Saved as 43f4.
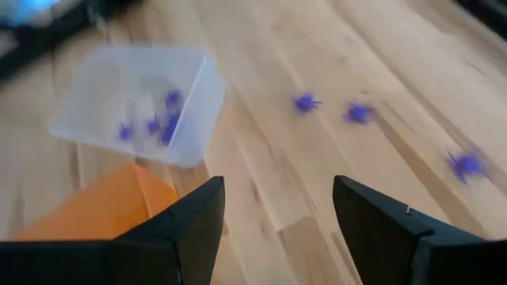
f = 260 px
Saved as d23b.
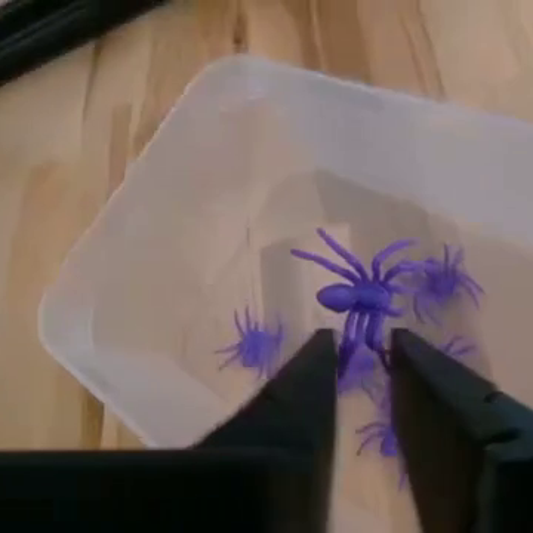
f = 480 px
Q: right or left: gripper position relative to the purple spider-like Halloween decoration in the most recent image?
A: left
